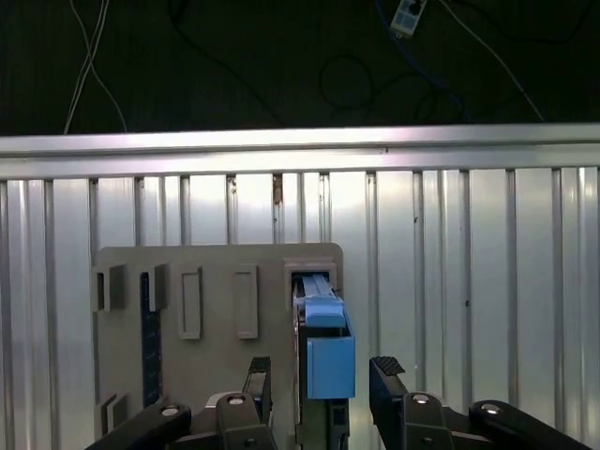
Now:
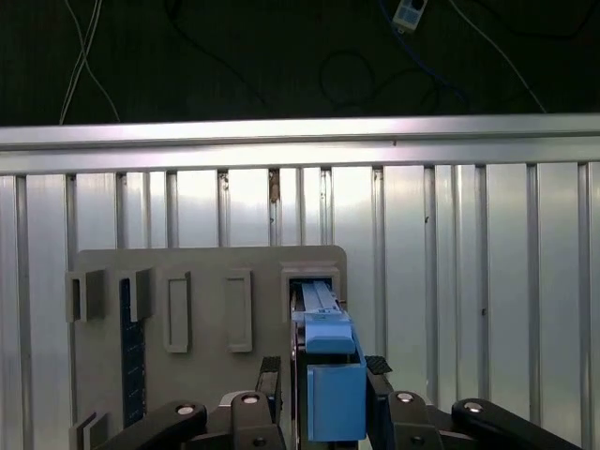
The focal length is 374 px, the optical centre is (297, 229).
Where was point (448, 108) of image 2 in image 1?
[445, 111]
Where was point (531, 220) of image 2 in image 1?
[510, 220]
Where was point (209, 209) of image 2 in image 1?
[219, 210]
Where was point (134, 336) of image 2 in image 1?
[151, 324]
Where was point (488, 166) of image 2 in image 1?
[471, 171]
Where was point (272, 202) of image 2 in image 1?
[275, 204]
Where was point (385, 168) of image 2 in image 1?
[378, 173]
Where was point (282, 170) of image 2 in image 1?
[285, 174]
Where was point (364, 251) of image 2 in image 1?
[358, 248]
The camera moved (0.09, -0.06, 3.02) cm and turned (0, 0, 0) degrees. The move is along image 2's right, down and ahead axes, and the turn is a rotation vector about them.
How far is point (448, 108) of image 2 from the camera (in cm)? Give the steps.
In image 1: (445, 111)
Lens distortion: small
With the camera's turn undone = (445, 111) rotated by (0, 0, 0) degrees = (445, 111)
Shift in x = 445 - 448 = -3 px, too small to triangulate
Depth ≈ 110.1 cm
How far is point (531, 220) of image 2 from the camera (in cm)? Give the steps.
In image 1: (510, 220)
Lens distortion: small
With the camera's turn undone = (510, 220) rotated by (0, 0, 0) degrees = (510, 220)
Shift in x = 510 - 531 = -21 px
Pixels from centre = 510 - 297 = 213 px
Depth = (focal length × move right - pixels from centre × move ahead) / shift = (374 × 0.09 - 213 × 3.02) / (-21) = (33.66 - 643.26) / (-21) = -609.6 / (-21) = 29.0 cm
